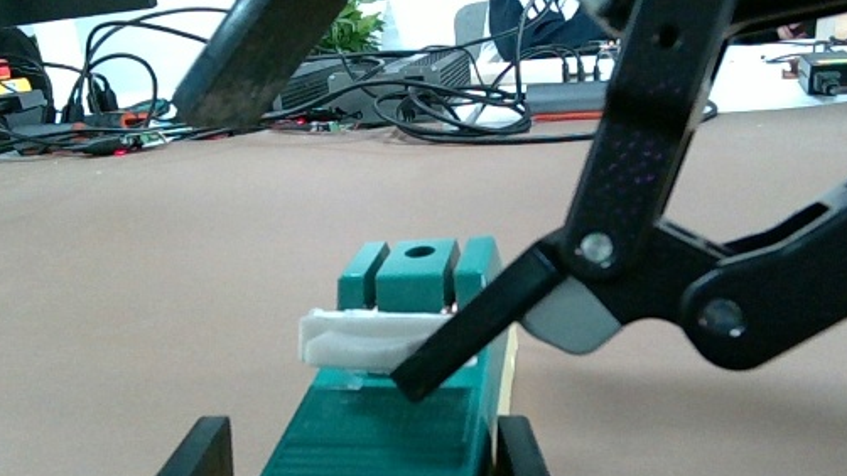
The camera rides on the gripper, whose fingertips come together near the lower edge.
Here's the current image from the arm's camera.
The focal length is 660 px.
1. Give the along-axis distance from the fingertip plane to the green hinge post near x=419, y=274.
0.4 in
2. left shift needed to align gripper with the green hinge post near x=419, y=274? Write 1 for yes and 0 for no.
0
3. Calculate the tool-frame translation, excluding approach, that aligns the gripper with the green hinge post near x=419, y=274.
right: 0.5 in; up: 1.9 in
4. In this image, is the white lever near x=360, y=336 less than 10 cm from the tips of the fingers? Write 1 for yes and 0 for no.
1
